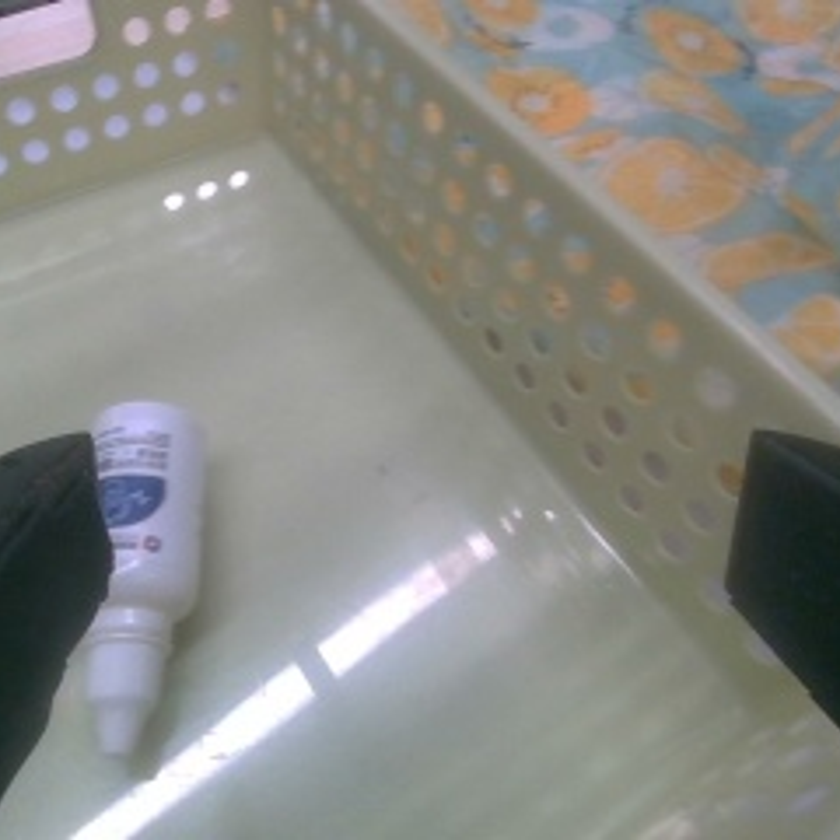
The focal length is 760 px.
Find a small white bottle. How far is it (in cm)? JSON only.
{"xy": [148, 442], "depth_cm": 19.0}
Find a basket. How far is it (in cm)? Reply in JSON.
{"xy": [225, 218], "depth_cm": 27.8}
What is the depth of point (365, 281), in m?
0.27
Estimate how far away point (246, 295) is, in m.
0.26
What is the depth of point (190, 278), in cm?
26.3
